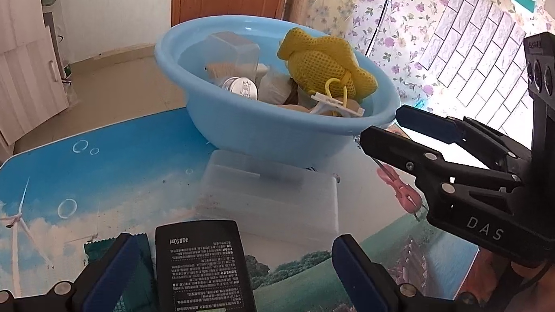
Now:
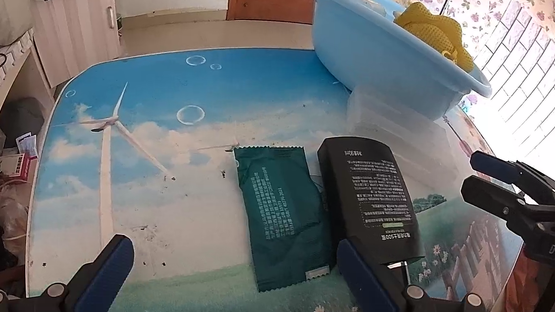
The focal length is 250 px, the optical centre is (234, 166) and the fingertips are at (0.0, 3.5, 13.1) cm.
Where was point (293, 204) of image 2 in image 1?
[127, 289]
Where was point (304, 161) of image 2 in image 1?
[147, 246]
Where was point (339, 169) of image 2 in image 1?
[160, 259]
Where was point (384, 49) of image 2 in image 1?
[226, 113]
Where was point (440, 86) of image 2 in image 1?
[309, 135]
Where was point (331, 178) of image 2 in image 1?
[157, 266]
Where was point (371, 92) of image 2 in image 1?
[225, 159]
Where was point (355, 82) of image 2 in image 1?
[220, 145]
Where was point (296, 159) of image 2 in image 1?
[137, 247]
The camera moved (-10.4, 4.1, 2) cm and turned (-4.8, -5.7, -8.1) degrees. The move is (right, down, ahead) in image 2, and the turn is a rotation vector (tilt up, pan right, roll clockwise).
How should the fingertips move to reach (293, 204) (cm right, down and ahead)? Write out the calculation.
Match in image 1: (127, 289)
Lens distortion: too large to triangulate
Depth by eye ≈ 13.9 cm
Right of the camera = (x − centre x) × depth ÷ focal length = (293 − 234) × 13.9 ÷ 250 = 3.3 cm
Down from the camera = (y − centre y) × depth ÷ focal length = (204 − 166) × 13.9 ÷ 250 = 2.1 cm
Offset = (right, down, depth) − fingertips = (3.3, 2.1, 13.9) − (0.0, 3.5, 13.1) = (3.3, -1.4, 0.8) cm
Is that point where the fingertips would close? maybe
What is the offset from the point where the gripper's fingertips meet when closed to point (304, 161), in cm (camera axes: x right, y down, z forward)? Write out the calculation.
Match in image 1: (147, 246)
Lens distortion: too large to triangulate
Depth by eye ≈ 16.3 cm
Right of the camera ≈ 4.7 cm
Down from the camera ≈ -0.4 cm
Offset = (right, down, depth) − fingertips = (4.7, -0.4, 16.3) − (0.0, 3.5, 13.1) = (4.7, -3.9, 3.2) cm
Is that point where the fingertips would close? no
